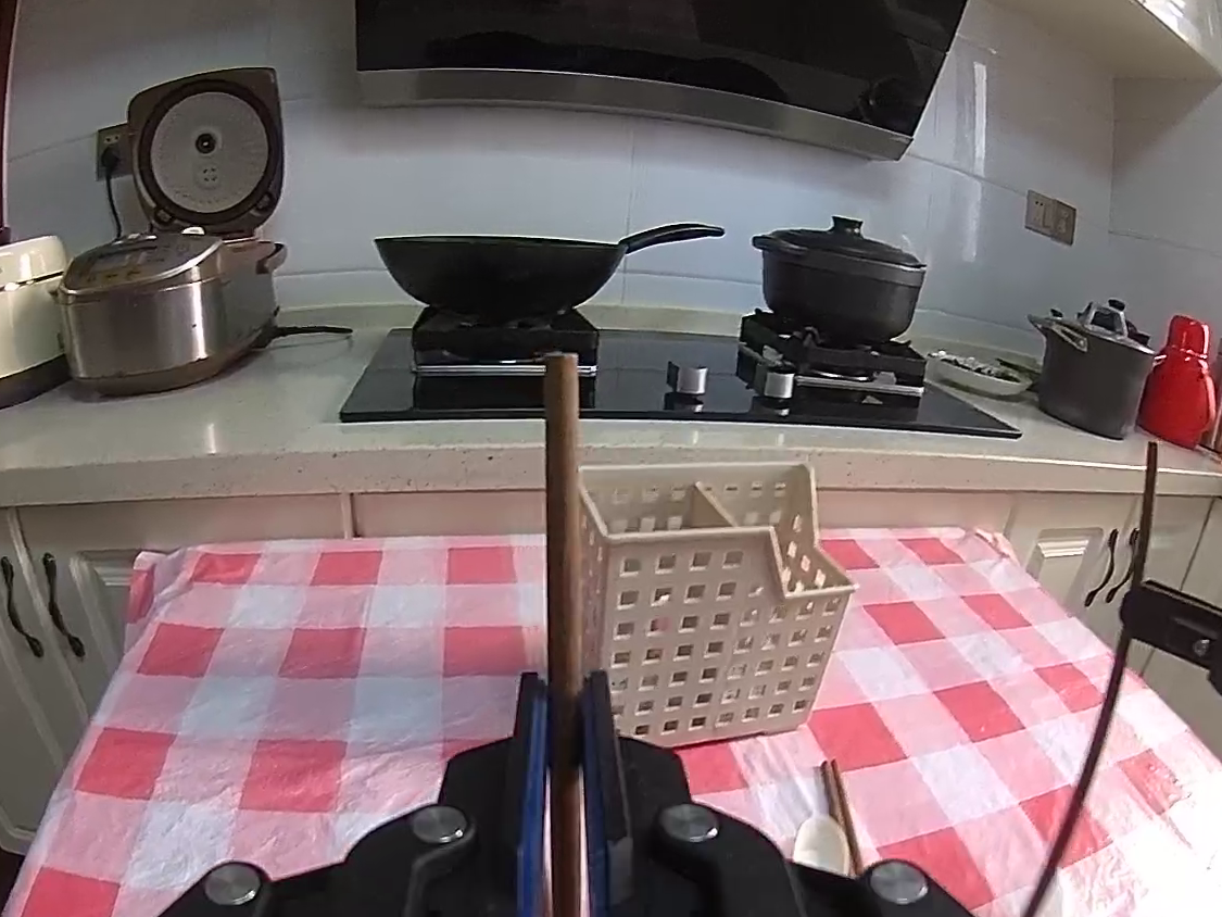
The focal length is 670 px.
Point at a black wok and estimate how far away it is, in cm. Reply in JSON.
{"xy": [487, 278], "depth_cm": 69.6}
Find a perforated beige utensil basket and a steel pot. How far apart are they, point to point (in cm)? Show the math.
Perforated beige utensil basket: pixel (716, 602), depth ≈ 32.5 cm
Steel pot: pixel (842, 284), depth ≈ 75.0 cm
Offset across the image ≈ 43.9 cm
Depth offset = 75.0 − 32.5 = 42.5 cm
Total distance = √(offset across the image² + depth offset²) = √(43.9² + 42.5²) = 61.1 cm
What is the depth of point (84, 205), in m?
0.857
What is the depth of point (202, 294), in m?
0.674
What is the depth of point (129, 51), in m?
0.744
